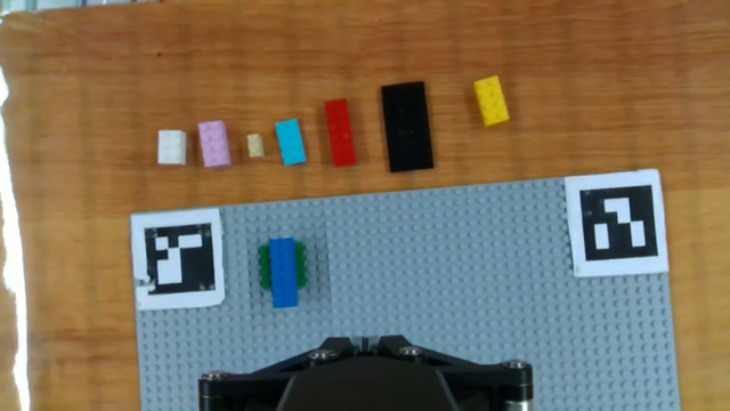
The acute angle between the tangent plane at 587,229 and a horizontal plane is 2°.
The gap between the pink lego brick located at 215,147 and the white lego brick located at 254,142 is 13 millimeters.
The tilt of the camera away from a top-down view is 5°.
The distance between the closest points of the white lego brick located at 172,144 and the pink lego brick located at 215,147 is 12 millimeters.
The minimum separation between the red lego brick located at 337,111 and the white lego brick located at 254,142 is 49 millimeters.
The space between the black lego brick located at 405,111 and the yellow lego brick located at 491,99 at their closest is 35 millimeters.
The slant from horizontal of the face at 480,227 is 3°.
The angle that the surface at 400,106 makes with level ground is 3°.
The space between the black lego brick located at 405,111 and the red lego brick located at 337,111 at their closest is 24 millimeters.
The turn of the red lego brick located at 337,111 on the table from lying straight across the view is 82°.
